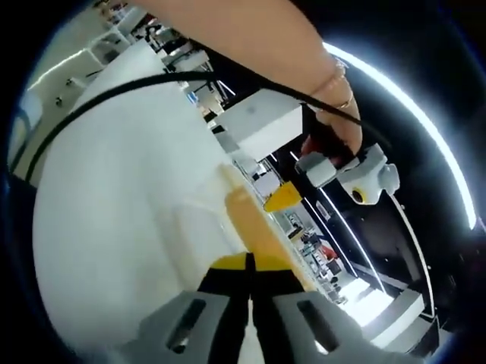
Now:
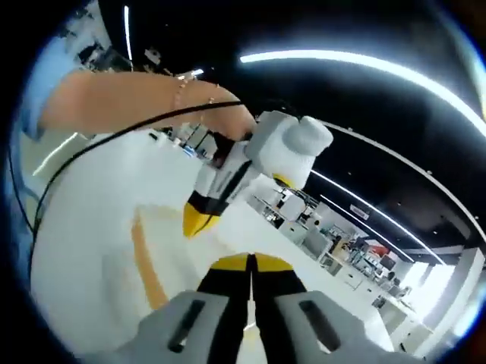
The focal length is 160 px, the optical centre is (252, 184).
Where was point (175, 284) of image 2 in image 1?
[209, 256]
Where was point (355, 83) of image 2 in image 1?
[372, 100]
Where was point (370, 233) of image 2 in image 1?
[325, 233]
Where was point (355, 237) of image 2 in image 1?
[311, 232]
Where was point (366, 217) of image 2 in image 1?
[327, 217]
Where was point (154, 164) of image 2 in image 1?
[167, 105]
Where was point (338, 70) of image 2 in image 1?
[362, 82]
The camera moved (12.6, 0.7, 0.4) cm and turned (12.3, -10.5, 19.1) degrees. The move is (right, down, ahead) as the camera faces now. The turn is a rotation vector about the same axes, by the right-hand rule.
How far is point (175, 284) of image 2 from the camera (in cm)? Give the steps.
In image 1: (209, 256)
Lens distortion: too large to triangulate
Depth by eye ≈ 17.3 cm
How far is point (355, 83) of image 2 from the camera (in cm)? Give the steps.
In image 1: (372, 100)
Lens distortion: too large to triangulate
Depth by eye ≈ 155.4 cm
